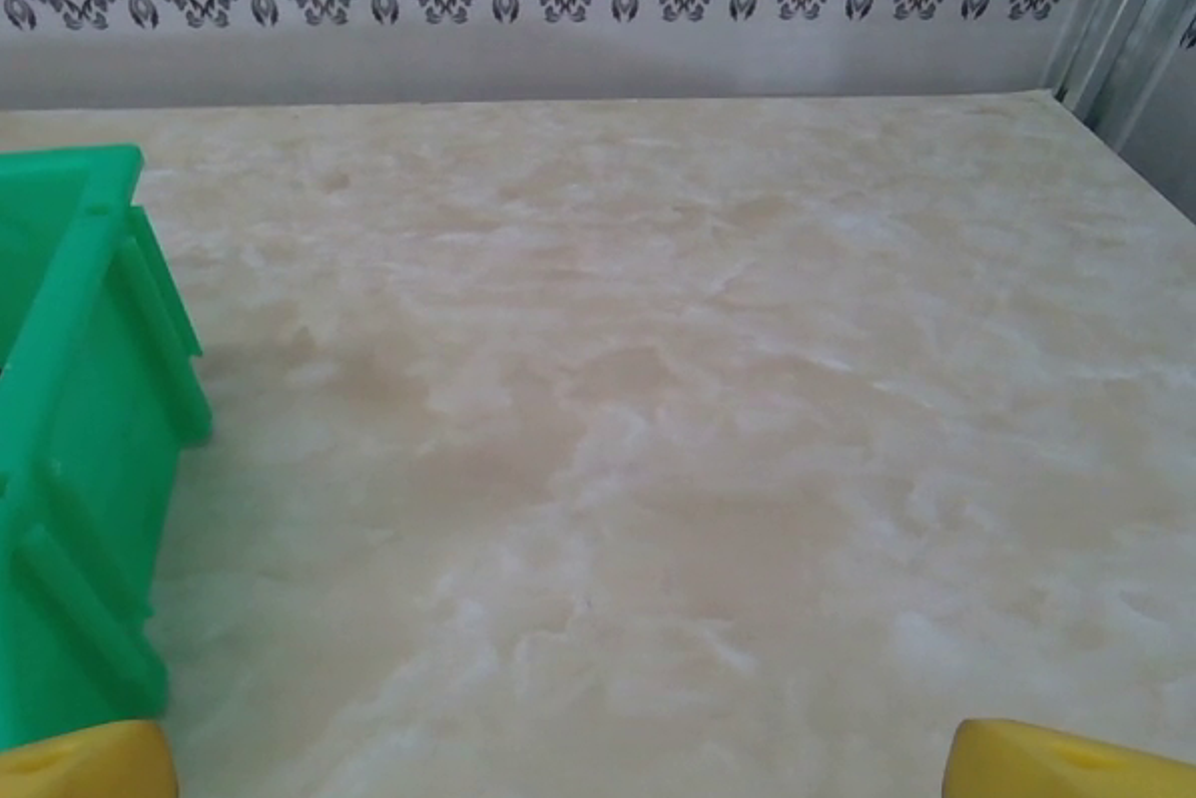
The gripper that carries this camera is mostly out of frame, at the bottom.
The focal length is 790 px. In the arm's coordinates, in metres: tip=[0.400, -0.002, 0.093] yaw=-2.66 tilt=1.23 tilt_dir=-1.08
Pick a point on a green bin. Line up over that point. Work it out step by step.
Green bin: at (67, 436)
Going straight down, the gripper lands: below the picture
Offset right in the picture ~ -0.096 m
Offset up in the picture ~ 0.071 m
Picture right, in the arm's axes = (cos(yaw), sin(yaw)) = (cos(-2.66), sin(-2.66)) = (-0.886, -0.463)
Picture up, in the arm's axes = (-sin(yaw), cos(yaw)) = (0.463, -0.886)
Move = offset right * picture right + offset up * picture up = -0.096 * (-0.886, -0.463) + 0.071 * (0.463, -0.886) = (0.118, -0.018) m
Goal = tip + move = (0.400, -0.002) + (0.118, -0.018) = (0.518, -0.020) m
Distance to move = sqrt(0.118**2 + (-0.018)**2) = 0.119 m
Lined up to begin with (within 0.02 m)? 0.119 >= 0.02, so no
